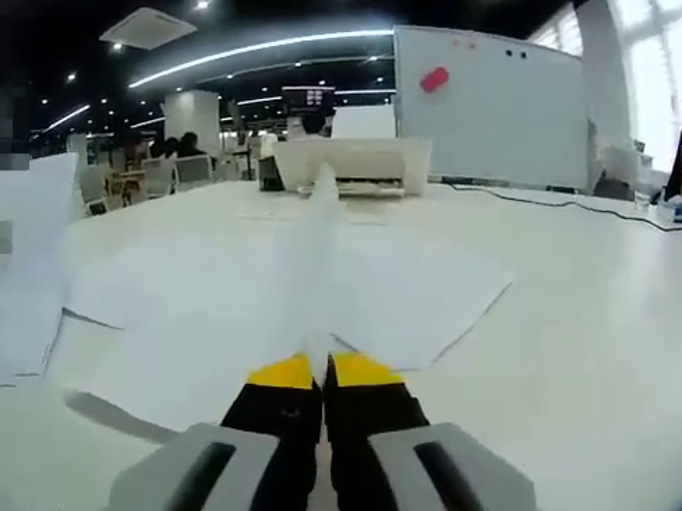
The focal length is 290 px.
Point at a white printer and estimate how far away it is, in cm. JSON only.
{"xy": [353, 162], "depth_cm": 76.9}
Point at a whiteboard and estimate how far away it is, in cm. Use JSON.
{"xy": [491, 101], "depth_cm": 91.6}
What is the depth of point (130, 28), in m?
2.167
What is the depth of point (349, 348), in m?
0.176
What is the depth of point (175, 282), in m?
0.270
